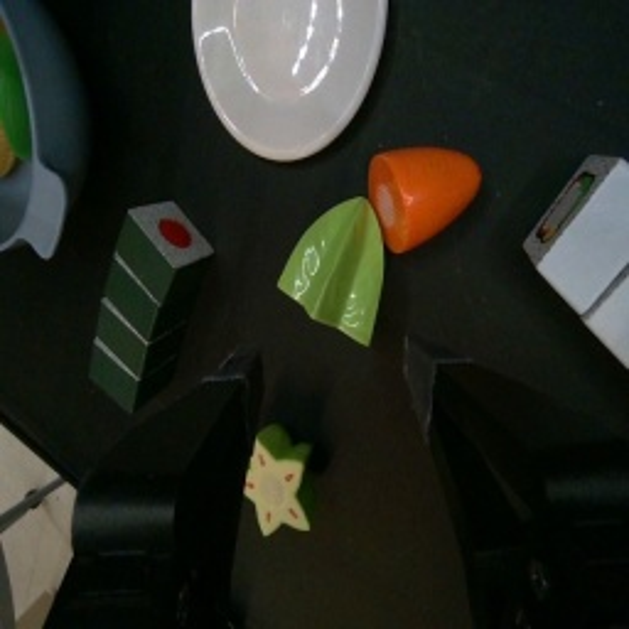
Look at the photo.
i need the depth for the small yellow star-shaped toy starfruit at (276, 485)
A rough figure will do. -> 23 cm.
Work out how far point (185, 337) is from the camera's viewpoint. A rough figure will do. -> 27 cm.
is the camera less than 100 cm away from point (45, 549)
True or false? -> False.
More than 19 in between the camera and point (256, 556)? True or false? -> False.
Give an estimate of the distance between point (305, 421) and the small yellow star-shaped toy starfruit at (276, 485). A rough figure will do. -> 4 cm.
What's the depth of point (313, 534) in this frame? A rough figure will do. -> 26 cm.
